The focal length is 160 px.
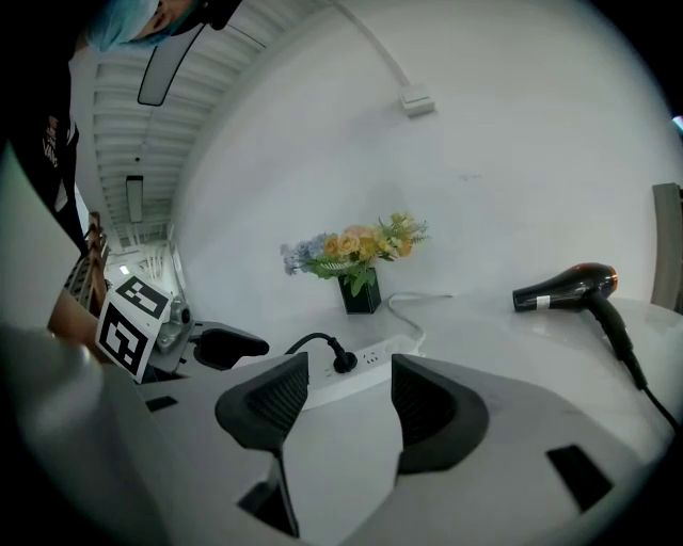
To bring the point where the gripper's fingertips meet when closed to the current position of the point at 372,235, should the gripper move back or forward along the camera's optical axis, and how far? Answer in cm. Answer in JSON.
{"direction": "forward", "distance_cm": 19.2}

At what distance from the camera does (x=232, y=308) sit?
1.119 m

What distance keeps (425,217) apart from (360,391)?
43.6 cm

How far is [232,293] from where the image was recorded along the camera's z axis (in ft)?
3.456

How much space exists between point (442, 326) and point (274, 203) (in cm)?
75.5

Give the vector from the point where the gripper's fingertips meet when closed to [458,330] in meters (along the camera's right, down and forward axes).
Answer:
(0.234, 0.058, 0.162)

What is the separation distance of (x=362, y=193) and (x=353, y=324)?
1.292ft

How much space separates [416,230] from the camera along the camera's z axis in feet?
1.044

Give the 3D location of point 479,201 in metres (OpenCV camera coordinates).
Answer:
(0.354, -0.190, 0.321)

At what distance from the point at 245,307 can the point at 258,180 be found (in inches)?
31.42

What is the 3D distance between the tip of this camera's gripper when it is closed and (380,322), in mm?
311

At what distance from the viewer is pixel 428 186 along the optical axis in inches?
14.86

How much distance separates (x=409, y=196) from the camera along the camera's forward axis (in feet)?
1.344

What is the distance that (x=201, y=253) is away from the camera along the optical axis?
1.258 metres

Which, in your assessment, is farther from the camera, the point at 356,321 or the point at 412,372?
the point at 356,321

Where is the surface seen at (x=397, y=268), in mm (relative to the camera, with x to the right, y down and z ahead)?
(166, -18, 477)

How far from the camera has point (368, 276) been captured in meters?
0.362

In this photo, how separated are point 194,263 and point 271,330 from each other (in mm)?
1753

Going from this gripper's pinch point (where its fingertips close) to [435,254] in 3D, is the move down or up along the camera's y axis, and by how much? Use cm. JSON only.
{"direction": "up", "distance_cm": 10.9}

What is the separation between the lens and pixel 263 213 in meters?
0.701

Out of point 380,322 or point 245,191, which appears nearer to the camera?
point 380,322

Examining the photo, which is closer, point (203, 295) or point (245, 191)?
point (245, 191)

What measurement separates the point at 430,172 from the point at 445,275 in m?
0.292

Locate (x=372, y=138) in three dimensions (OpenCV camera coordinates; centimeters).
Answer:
(9.1, -42.3, 40.7)

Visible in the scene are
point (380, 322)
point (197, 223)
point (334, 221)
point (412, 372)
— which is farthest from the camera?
point (197, 223)

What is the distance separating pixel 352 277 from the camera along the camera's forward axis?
15.01 inches

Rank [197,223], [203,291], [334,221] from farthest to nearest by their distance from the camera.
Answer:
[203,291] → [197,223] → [334,221]
